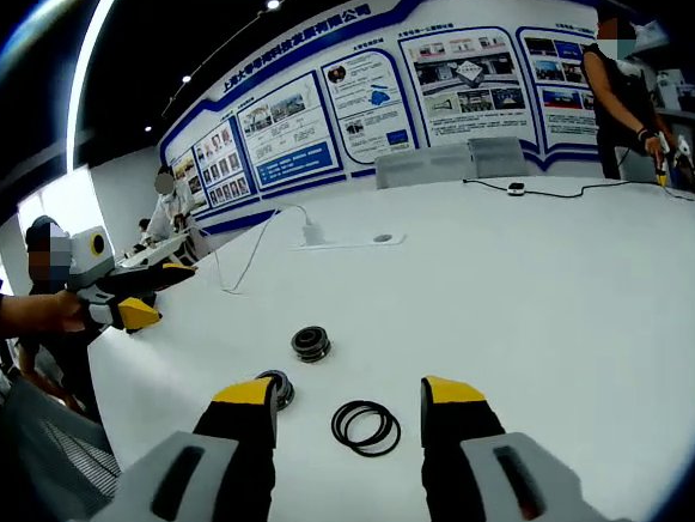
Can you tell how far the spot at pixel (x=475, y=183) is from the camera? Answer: 82 centimetres.
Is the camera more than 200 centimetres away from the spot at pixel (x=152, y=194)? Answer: Yes.
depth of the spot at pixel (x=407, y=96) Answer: 170 centimetres.
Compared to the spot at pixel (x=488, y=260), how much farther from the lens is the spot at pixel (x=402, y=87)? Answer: 133 centimetres.
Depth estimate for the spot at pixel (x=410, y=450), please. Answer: 14 centimetres.
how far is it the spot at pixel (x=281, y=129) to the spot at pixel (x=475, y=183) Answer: 215 centimetres.
